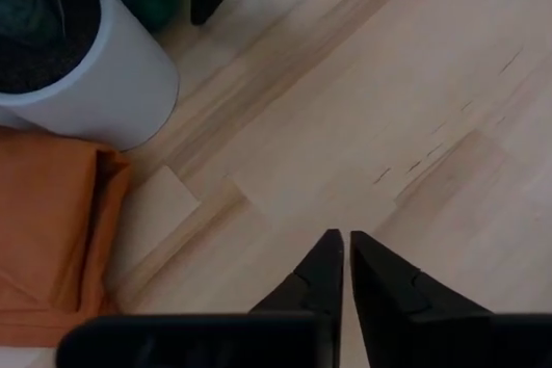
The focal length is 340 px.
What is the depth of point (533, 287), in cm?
19.3
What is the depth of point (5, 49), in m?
0.181
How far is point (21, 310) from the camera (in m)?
0.195
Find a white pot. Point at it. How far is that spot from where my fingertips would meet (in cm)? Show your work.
Where the fingertips would meet: at (347, 249), depth ≈ 11.0 cm
White pot: at (107, 105), depth ≈ 20.1 cm
Forward = object depth − fingertip depth = 20.1 − 11.0 = 9.1 cm
Right of the fingertips ≈ -13.6 cm
Down from the fingertips ≈ -7.0 cm
Total distance = √(forward² + right² + down²) = √(9.1² + (-13.6)² + (-7.0)²) = 17.8 cm
